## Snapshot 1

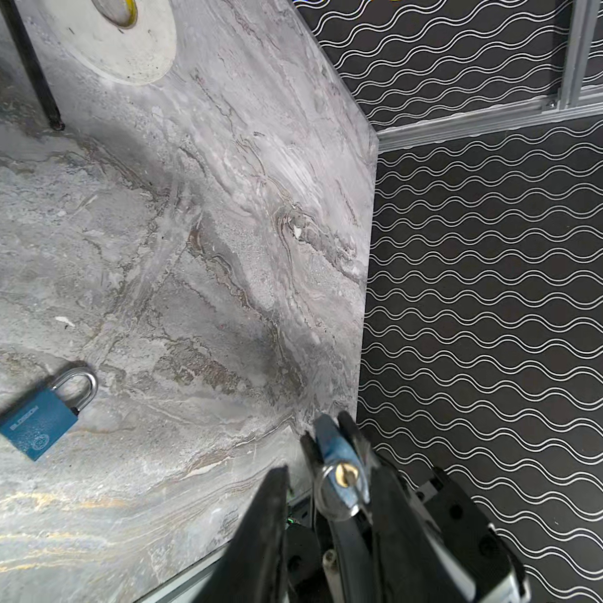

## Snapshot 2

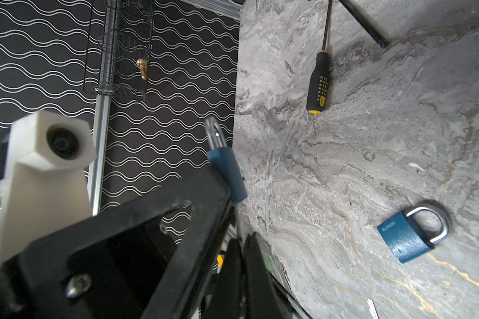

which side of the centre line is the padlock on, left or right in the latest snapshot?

right

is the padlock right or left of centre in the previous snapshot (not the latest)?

left

